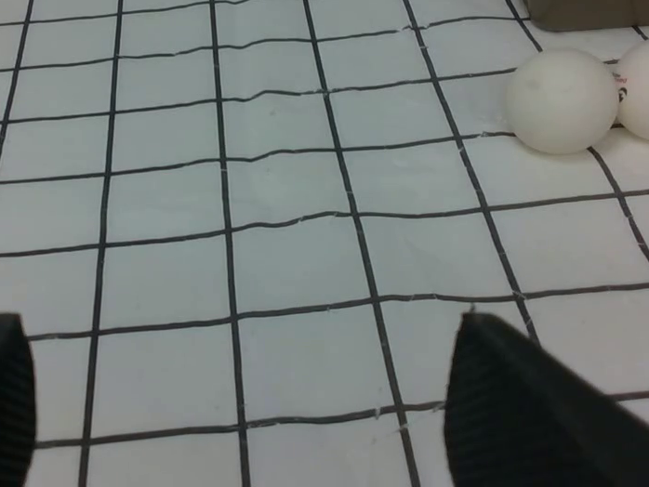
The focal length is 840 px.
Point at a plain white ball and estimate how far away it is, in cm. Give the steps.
Position in the image: (561, 93)
Edge pixels: (562, 49), (562, 153)
Apparent size = 153 − 49 = 104 px
Physical size ≈ 3.9 cm
Depth = focal length × physical size ÷ apparent size = 840 × 3.9 ÷ 104 = 31.5 cm
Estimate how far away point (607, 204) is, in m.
0.306
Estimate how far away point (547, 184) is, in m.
0.315
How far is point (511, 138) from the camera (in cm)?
33.4
